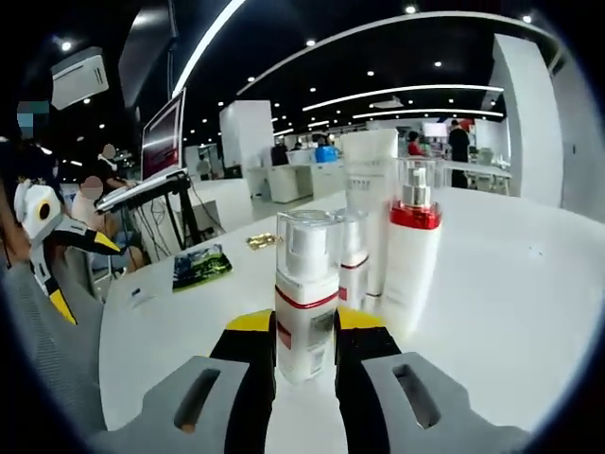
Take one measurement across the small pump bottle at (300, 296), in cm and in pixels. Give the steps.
Physical size ~ 3.2 cm
Edge pixels: (275, 296), (338, 297)
Apparent size = sqrt((338 - 275)**2 + (297 - 296)**2) = 63 px
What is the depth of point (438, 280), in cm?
23.1
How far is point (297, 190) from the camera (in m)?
3.912
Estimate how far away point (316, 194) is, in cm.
323.1
